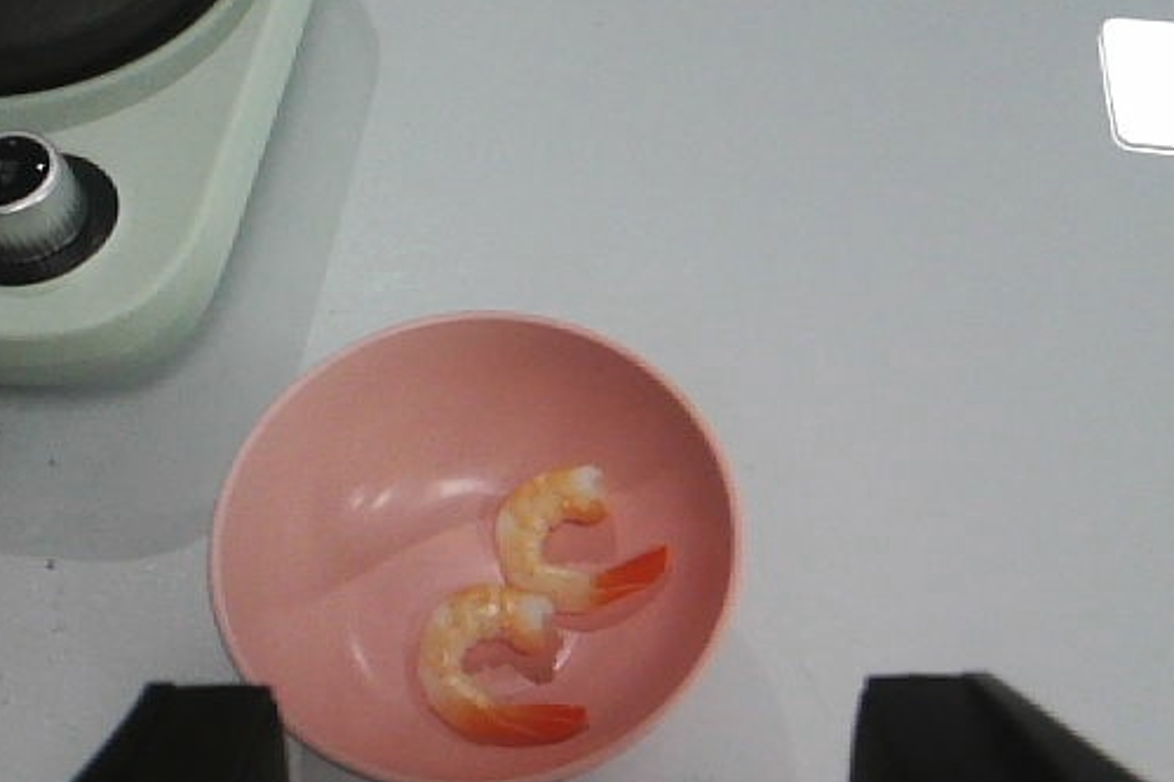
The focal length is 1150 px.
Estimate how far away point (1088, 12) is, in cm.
47.4
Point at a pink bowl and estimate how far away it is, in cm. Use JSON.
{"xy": [360, 496], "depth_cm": 33.7}
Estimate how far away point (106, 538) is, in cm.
35.9
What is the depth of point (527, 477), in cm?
34.9
